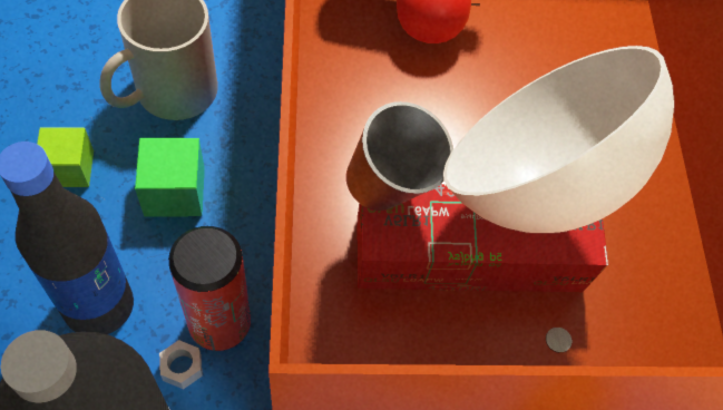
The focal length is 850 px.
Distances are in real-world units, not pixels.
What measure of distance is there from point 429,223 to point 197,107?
10.63 inches

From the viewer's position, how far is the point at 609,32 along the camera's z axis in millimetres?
926

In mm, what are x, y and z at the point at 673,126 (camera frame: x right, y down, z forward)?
(321, -81, 869)

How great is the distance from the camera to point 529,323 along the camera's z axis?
75.3 centimetres

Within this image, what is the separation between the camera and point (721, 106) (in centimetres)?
77.3

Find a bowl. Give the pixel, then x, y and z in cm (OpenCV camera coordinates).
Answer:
(563, 134), at (16.2, -5.7, 68.1)

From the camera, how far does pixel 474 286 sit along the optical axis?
0.756 meters

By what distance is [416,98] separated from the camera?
86.5cm

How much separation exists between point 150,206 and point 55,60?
0.691 feet

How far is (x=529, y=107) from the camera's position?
687 millimetres

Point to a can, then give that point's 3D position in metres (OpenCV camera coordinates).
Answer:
[211, 286], at (-0.107, 0.059, 0.612)

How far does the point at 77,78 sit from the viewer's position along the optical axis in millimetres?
854

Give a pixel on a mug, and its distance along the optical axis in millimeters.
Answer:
[168,70], 771 millimeters

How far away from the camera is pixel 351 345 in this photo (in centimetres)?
73.3

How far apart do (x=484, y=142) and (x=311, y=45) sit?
28.3cm

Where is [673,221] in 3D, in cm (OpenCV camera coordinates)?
(30.1, 1.6, 81.4)
